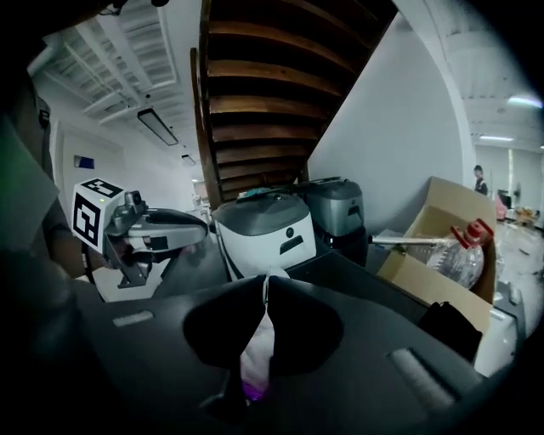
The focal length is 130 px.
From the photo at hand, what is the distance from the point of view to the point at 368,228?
1.13 meters

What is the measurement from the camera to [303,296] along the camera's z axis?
6.5 centimetres

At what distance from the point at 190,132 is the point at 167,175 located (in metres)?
1.29

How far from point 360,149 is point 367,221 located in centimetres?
70.6

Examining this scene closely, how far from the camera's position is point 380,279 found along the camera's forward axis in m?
0.30

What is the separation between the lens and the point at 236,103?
2.609 ft

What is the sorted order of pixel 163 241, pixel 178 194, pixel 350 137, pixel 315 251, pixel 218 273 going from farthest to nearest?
pixel 178 194 → pixel 218 273 → pixel 350 137 → pixel 315 251 → pixel 163 241

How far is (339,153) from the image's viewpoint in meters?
1.22

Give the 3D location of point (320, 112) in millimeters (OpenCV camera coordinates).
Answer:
(515, -1025, 1060)

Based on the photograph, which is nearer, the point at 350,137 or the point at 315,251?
the point at 315,251

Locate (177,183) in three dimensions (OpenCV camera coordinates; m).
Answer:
(-2.827, -0.930, 3.410)

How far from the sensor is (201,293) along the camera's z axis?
6.1 centimetres

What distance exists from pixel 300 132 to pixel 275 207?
1.14 meters

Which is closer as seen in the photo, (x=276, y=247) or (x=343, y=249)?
(x=276, y=247)

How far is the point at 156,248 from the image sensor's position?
129 mm

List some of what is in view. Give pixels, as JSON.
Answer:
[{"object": "purple bowl", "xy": [253, 392]}]

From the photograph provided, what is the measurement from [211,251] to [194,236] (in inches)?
104.17

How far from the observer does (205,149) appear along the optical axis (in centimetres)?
138.2
